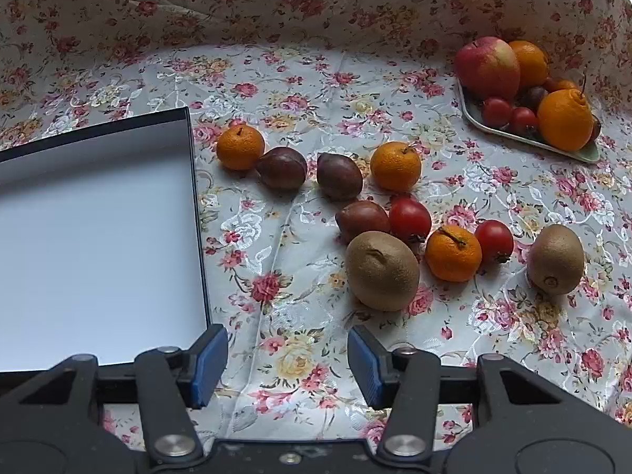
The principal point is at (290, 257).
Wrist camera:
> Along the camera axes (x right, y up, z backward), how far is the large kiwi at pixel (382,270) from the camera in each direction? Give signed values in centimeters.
(5.4, -2.0, -23.4)
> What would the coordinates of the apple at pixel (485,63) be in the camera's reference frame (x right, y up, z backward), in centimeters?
(20.2, 18.2, -35.0)
